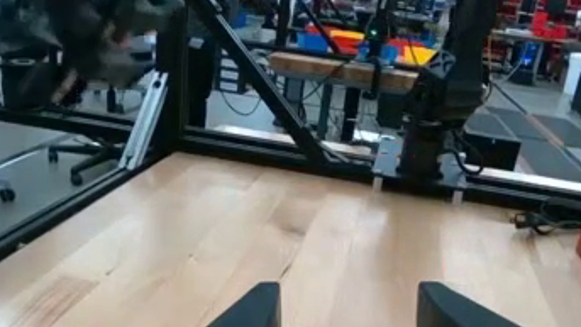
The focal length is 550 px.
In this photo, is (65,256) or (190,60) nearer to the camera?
(65,256)

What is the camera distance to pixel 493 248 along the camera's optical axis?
58.9cm

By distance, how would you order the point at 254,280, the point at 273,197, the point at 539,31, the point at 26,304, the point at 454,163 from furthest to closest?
the point at 539,31 → the point at 454,163 → the point at 273,197 → the point at 254,280 → the point at 26,304

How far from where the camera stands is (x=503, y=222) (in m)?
0.673

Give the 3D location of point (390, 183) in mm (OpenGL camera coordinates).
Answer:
(137, -29, -749)

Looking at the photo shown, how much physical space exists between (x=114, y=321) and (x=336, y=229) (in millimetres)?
275

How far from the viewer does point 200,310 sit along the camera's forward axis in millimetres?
414

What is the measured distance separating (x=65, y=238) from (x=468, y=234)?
16.89 inches

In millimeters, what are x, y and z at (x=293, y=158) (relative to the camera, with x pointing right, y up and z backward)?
(5, 6, -782)

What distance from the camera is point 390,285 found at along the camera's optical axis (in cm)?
48.4

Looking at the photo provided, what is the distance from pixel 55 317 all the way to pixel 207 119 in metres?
0.561

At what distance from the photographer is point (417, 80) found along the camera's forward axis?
28.77 inches

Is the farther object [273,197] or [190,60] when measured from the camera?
[190,60]

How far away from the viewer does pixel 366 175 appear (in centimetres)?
75.8

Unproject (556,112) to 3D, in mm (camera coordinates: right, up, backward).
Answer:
(2107, 399, -4314)

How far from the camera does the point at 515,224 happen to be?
65.4 centimetres

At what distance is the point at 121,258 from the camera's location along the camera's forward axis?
0.482 m

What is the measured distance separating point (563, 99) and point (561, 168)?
1540 mm

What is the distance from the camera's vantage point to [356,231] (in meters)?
0.596

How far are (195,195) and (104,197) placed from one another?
0.334 ft

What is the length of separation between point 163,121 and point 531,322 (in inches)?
21.98

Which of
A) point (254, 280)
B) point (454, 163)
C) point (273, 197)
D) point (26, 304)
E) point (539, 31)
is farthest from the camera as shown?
point (539, 31)

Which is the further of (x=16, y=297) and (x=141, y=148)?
(x=141, y=148)
